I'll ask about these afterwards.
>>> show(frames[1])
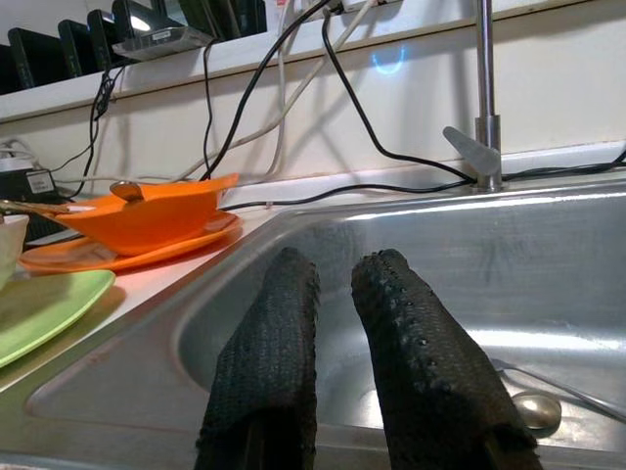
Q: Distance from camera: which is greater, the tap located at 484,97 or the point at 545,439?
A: the tap located at 484,97
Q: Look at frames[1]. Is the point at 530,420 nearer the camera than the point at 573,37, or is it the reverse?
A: the point at 530,420
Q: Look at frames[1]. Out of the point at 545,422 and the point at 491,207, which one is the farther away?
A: the point at 491,207
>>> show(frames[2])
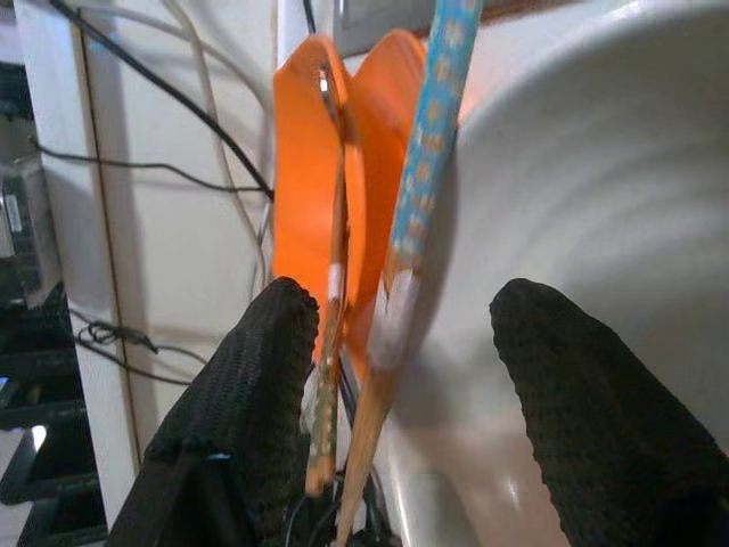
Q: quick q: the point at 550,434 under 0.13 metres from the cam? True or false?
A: true
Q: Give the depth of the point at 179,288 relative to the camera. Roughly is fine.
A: about 0.50 metres
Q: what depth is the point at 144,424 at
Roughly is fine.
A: about 0.54 metres
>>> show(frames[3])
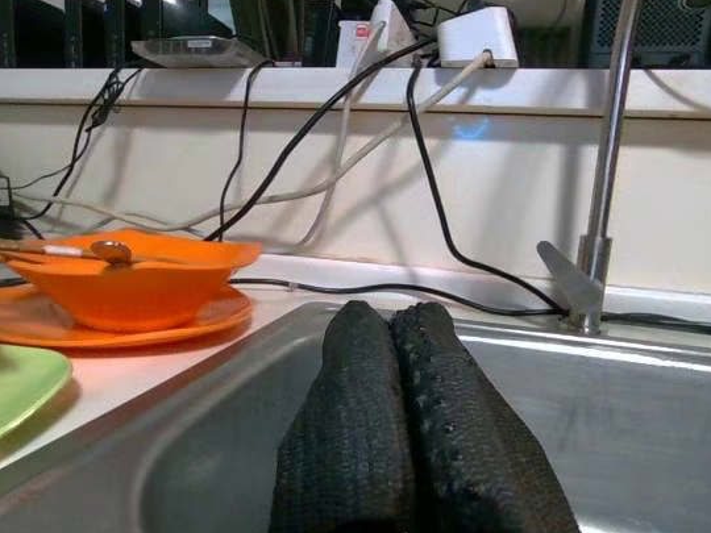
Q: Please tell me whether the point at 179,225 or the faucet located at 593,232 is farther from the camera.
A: the point at 179,225
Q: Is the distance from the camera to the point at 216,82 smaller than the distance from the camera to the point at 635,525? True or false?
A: false
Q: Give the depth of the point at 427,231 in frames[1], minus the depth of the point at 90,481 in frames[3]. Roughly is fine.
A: 0.26 metres
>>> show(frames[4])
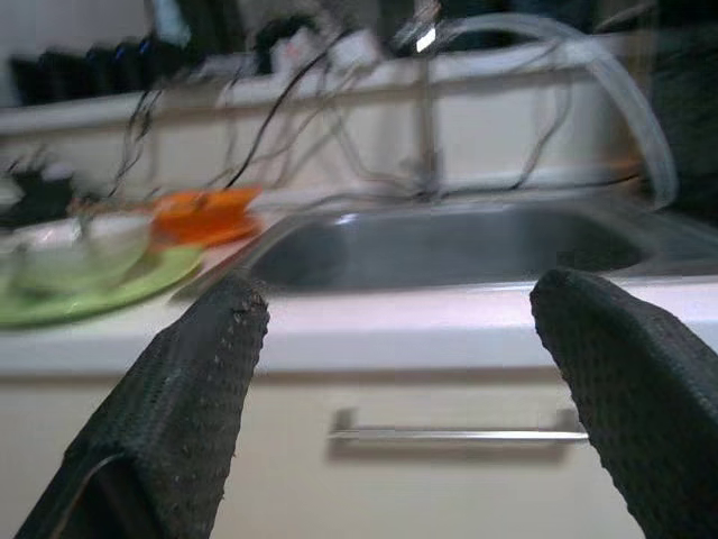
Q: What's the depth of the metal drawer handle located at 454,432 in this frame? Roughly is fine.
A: about 0.38 metres
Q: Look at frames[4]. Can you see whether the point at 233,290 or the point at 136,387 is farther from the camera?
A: the point at 233,290
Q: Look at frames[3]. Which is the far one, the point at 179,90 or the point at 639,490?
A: the point at 179,90
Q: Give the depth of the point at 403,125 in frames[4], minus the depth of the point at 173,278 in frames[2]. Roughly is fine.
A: 0.34 metres
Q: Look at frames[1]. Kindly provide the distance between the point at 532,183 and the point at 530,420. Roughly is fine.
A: about 0.28 metres
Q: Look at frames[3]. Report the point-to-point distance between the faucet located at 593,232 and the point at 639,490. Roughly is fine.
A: about 0.23 metres
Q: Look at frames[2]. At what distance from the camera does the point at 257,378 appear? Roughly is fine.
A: about 0.07 metres
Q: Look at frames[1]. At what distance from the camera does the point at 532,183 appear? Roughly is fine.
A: about 0.50 metres
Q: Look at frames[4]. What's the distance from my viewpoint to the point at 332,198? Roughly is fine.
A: about 0.89 metres
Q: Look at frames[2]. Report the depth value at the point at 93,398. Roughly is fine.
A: about 0.49 metres
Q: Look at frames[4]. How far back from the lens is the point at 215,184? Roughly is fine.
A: about 0.91 metres
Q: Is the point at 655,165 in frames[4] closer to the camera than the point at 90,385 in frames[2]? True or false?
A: false
